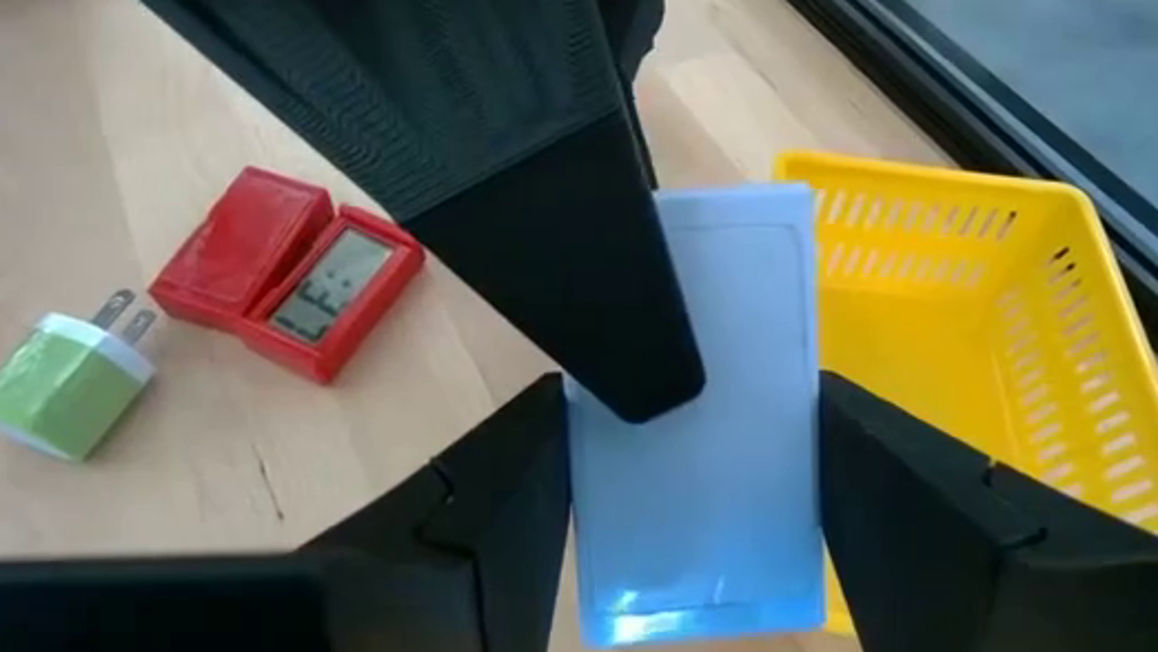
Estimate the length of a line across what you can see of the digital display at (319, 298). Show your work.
Real span ≈ 4.5 cm
Opposite edges: (289, 334), (372, 238)
Apparent span = √((372 - 289)² + (334 - 238)²) = 127 px
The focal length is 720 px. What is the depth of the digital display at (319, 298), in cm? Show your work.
Depth = focal length × real span / apparent span = 720 × 4.5 / 127 = 25.5 cm
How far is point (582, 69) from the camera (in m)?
0.080
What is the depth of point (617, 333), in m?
0.088
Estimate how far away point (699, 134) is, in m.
0.332
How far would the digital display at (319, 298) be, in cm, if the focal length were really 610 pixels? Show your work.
Depth = focal length × real span / apparent span = 610 × 4.5 / 127 = 21.6 cm
